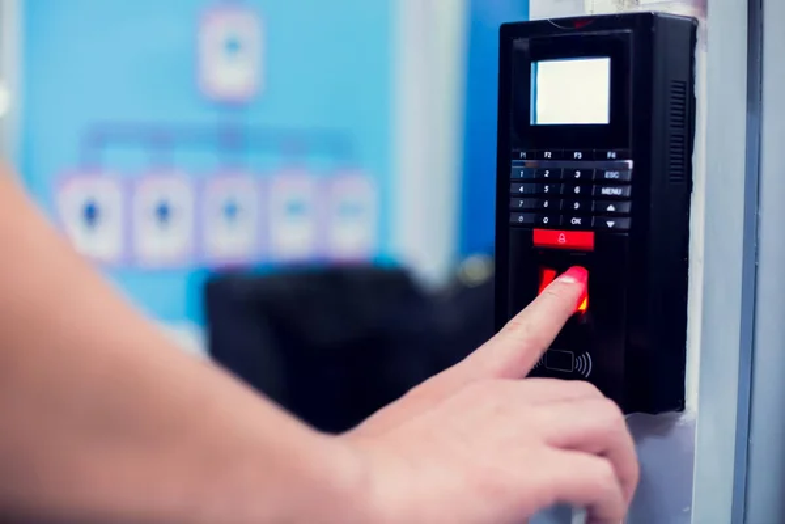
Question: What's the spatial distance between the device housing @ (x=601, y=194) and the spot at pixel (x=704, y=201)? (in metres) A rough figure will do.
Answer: 0.05

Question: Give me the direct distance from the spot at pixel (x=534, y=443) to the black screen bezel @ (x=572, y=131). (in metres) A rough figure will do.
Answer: 0.17

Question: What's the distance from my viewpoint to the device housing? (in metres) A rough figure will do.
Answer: 0.69

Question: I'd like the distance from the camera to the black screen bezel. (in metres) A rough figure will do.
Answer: 0.70

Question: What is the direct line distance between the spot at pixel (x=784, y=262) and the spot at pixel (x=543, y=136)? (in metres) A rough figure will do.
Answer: 0.12

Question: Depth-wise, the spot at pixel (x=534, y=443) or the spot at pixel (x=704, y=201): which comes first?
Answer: spot at pixel (x=534, y=443)

